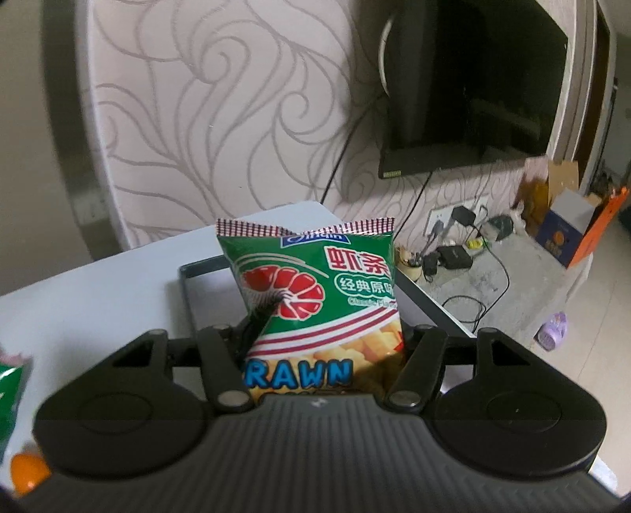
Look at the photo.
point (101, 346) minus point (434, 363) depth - 12 cm.
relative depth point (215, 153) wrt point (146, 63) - 13 cm.
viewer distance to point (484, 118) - 57 cm.
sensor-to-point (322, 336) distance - 9 cm.
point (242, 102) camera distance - 40 cm.
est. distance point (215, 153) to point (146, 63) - 18 cm.
